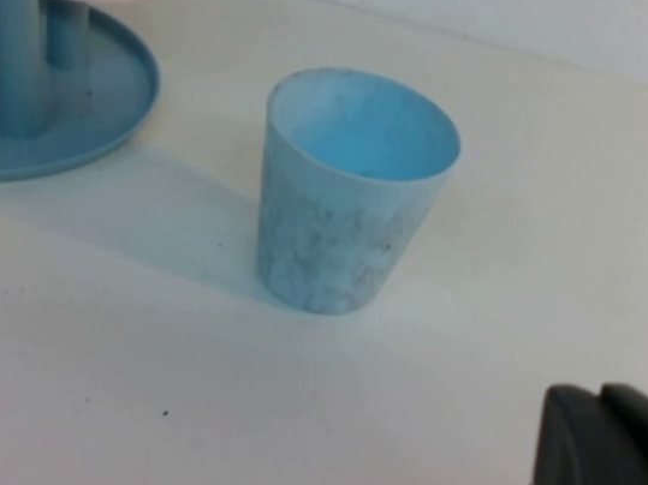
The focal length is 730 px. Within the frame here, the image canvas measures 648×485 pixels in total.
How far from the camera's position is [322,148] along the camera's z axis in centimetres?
32.8

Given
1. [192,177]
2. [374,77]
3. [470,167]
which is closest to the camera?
[374,77]

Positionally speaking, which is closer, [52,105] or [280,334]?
[280,334]

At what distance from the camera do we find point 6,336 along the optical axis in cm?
28.4

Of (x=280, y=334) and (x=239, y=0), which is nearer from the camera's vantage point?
(x=280, y=334)

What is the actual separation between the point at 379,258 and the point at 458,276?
0.079 meters

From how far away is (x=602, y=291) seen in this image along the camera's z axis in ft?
1.280

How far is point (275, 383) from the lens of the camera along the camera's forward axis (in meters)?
0.297

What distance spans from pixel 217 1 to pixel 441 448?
15.23 inches

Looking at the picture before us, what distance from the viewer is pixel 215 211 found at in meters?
0.366

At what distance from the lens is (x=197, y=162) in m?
0.394

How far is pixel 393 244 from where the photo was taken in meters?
0.303

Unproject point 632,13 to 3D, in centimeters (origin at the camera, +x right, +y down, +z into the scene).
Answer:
(23.4, -17.4, 56.5)

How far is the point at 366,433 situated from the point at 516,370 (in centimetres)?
8.5

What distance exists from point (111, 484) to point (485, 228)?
9.57 inches

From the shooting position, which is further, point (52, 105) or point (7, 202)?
point (52, 105)

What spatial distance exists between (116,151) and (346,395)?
0.184m

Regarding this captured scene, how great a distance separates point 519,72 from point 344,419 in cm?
36.4

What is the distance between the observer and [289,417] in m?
0.287

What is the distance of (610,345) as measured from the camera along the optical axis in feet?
1.185

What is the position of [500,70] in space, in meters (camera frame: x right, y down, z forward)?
(0.133, -0.130, 0.557)

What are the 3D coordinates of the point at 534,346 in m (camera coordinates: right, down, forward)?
(0.099, 0.049, 0.348)

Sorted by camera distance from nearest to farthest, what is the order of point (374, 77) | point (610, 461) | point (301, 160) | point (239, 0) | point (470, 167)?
1. point (610, 461)
2. point (301, 160)
3. point (374, 77)
4. point (470, 167)
5. point (239, 0)
